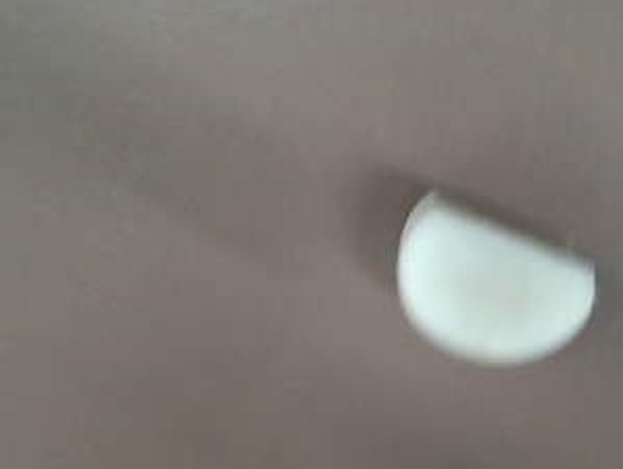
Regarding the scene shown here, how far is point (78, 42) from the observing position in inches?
11.09

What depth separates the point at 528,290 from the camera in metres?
0.24

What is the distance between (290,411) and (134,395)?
60 millimetres

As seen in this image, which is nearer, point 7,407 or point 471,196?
point 471,196

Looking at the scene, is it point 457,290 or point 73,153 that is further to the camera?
point 73,153

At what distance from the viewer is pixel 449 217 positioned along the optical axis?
0.24 meters

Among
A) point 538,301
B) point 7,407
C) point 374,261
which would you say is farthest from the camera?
point 7,407

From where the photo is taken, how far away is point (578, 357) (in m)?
0.28

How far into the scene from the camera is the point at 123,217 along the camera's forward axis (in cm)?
29.3

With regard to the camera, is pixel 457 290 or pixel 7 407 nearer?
pixel 457 290

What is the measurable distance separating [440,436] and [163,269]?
0.12 m

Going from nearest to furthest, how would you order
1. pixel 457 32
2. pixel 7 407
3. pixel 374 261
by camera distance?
pixel 457 32, pixel 374 261, pixel 7 407

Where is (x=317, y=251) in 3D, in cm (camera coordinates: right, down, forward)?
(0.3, 0.6, 28.7)

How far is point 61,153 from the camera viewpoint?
0.29 m

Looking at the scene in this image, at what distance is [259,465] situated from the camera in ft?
1.01

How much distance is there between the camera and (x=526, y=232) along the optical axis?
27.6 cm

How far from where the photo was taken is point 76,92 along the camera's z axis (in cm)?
28.6

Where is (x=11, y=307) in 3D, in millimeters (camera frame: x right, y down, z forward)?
(-111, 28, 308)

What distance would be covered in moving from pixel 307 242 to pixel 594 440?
5.11 inches

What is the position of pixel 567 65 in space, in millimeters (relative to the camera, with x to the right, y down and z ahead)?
(83, -54, 261)

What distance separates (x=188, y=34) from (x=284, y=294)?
0.09 meters

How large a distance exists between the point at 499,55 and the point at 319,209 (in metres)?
0.08

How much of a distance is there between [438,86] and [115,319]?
0.14 m
